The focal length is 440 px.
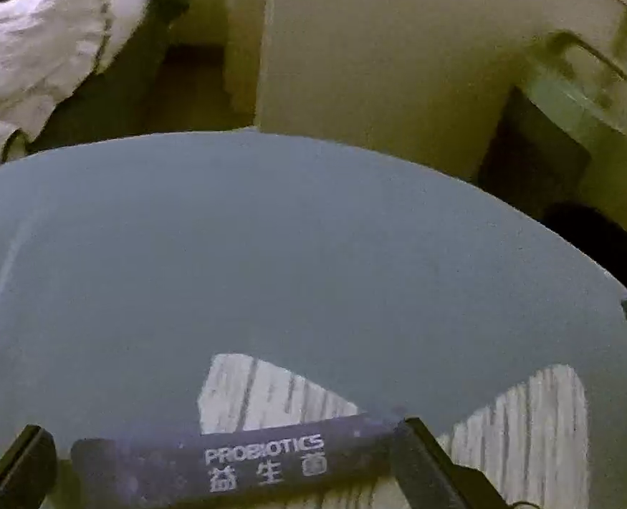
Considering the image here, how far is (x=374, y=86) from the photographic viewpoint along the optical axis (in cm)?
58.2

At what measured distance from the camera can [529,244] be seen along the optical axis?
0.716 feet

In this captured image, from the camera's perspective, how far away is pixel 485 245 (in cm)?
20.6

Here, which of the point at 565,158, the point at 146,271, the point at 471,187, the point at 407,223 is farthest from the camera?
the point at 565,158

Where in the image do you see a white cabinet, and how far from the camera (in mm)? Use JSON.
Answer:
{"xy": [413, 22], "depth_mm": 517}

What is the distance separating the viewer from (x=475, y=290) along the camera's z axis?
18.3cm

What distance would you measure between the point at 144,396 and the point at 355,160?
161 millimetres

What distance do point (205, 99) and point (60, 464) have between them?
135.1cm

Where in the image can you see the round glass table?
(160, 258)

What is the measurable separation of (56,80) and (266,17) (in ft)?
0.992

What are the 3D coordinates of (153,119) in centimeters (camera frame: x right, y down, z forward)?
(-43.4, -39.4, 115.3)

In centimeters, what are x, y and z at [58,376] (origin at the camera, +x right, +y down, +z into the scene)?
(-7.6, 3.6, 11.3)

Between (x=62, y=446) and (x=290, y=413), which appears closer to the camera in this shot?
(x=62, y=446)

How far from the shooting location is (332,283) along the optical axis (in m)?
0.166

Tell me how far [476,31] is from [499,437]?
56.5cm

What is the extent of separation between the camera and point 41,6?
589mm

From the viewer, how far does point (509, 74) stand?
1.889 ft

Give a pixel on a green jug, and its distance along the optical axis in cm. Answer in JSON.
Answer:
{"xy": [570, 115], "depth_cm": 45.0}

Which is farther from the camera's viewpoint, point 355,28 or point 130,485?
point 355,28

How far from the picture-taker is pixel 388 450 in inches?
4.45
